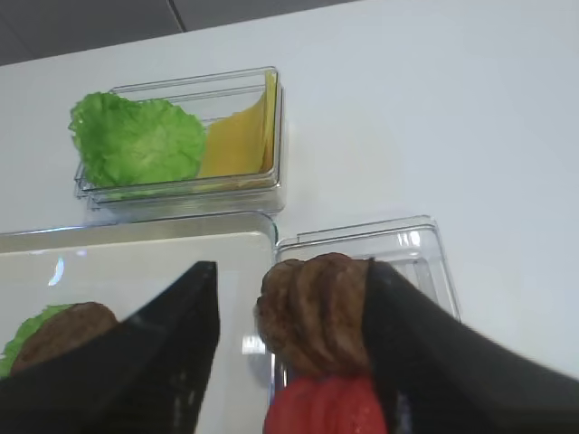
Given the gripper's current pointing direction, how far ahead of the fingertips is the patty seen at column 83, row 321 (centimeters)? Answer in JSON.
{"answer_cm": 21.2}
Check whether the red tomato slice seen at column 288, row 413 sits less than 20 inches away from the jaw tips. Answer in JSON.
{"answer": true}
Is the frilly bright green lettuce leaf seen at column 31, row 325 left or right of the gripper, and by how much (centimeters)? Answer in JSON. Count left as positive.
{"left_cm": 23.4}
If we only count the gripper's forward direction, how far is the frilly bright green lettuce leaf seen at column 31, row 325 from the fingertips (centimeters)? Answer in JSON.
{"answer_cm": 23.6}
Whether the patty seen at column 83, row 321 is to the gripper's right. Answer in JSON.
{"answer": false}
